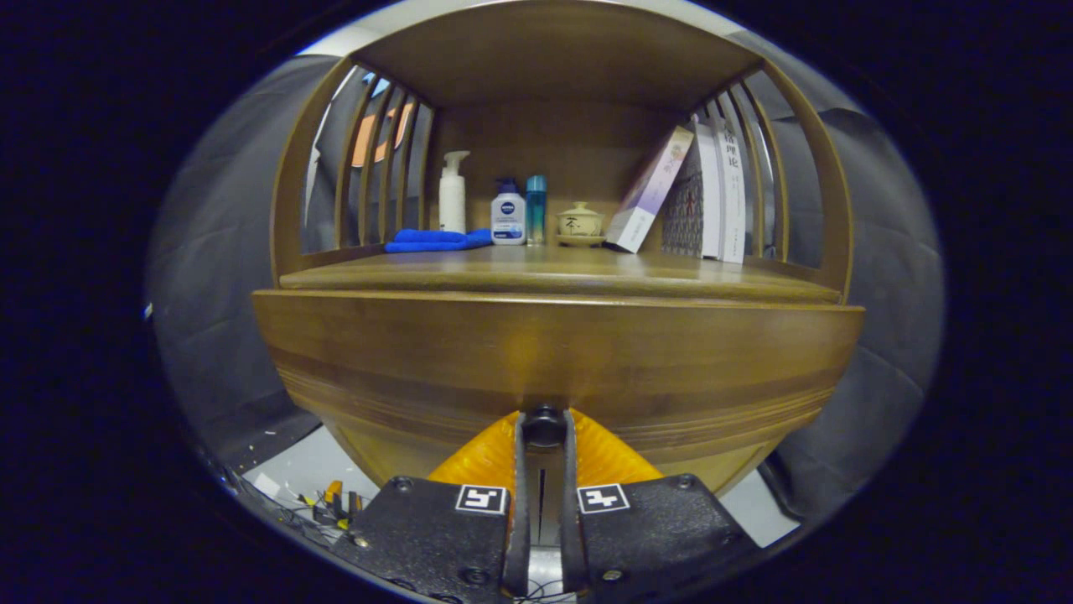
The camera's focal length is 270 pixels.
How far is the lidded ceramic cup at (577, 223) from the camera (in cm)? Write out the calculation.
Real span ≈ 7.2 cm
Endpoints: (557, 223), (603, 225)
Apparent span = √((603 - 557)² + (225 - 223)²) = 46 px
Depth = focal length · real span / apparent span = 270 · 7.2 / 46 = 42.3 cm
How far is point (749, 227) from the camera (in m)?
0.28
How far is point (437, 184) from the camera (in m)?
0.47
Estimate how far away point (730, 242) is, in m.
0.29
